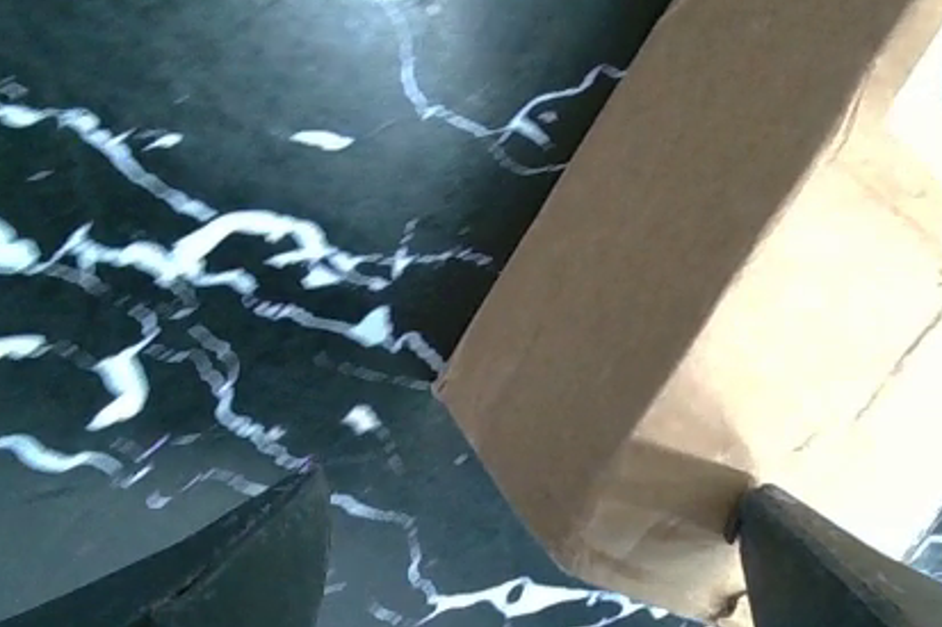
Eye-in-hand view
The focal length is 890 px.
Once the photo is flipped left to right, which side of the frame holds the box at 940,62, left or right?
left

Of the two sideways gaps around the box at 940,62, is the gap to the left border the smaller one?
no

